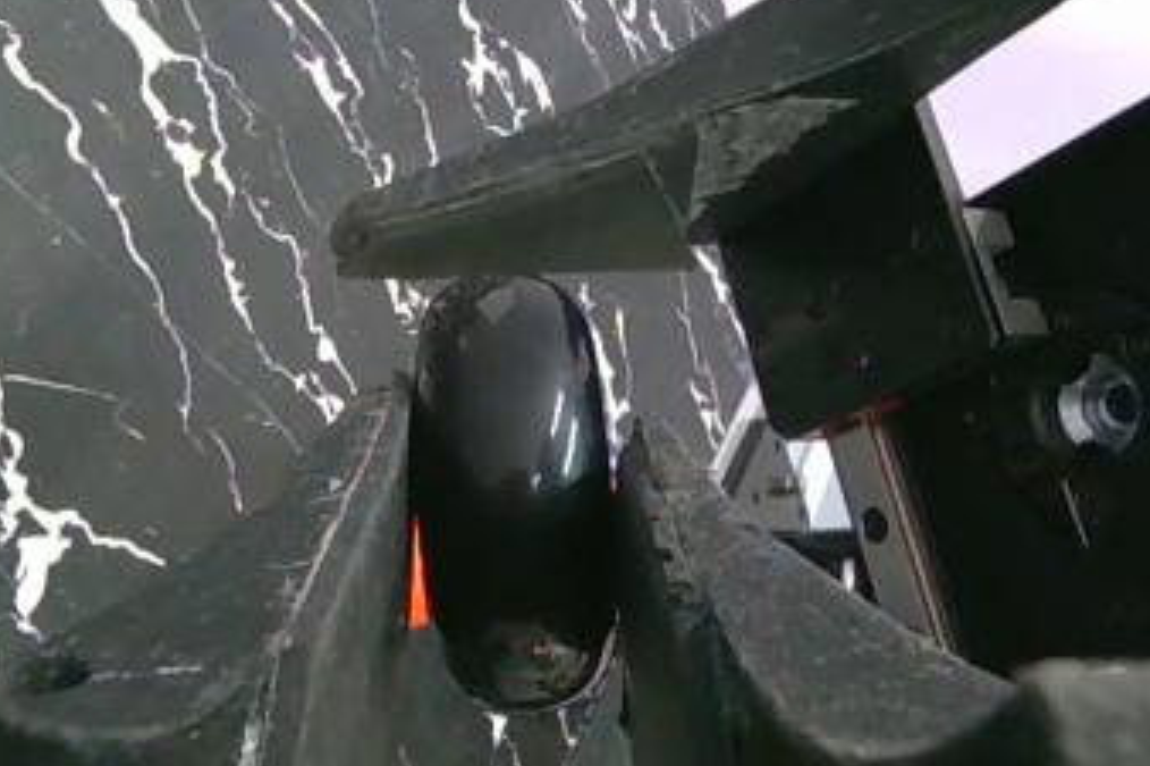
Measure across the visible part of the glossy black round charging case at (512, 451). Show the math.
Physical span ≈ 4.4 cm
Opposite edges: (512, 280), (512, 709)
Apparent span = 709 - 280 = 429 px
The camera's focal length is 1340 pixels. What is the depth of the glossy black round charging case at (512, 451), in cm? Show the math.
Distance from the camera = focal length * physical span / apparent span = 1340 * 4.4 / 429 = 13.7 cm
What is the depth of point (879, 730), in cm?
6.5
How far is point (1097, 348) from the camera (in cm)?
19.7
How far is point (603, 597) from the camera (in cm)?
13.3
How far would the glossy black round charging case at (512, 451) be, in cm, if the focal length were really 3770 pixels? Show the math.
Distance from the camera = focal length * physical span / apparent span = 3770 * 4.4 / 429 = 38.7 cm
